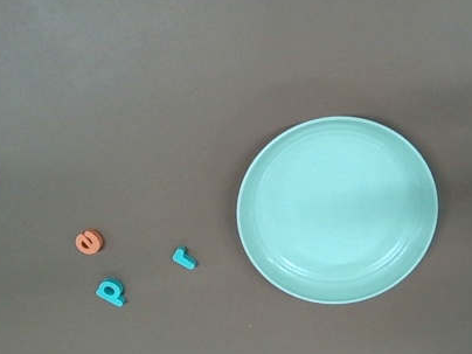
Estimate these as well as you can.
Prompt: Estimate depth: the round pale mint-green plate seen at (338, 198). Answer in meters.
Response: Maybe 0.464 meters.

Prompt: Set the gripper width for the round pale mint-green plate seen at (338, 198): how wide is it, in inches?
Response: 7.8 inches or so.

